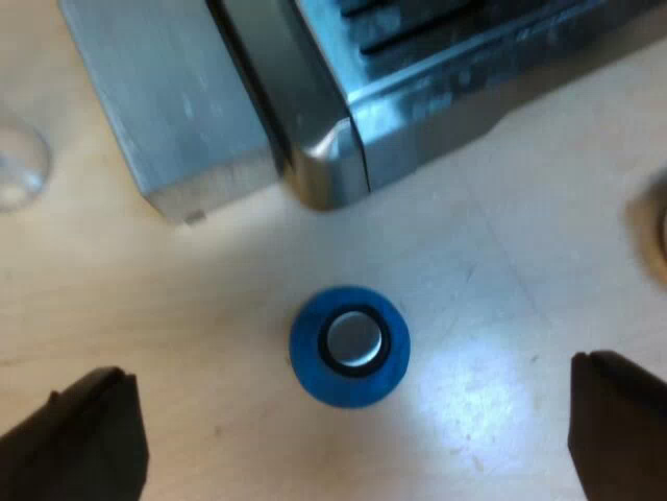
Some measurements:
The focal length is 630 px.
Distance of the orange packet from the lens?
The camera can't see the orange packet from here.
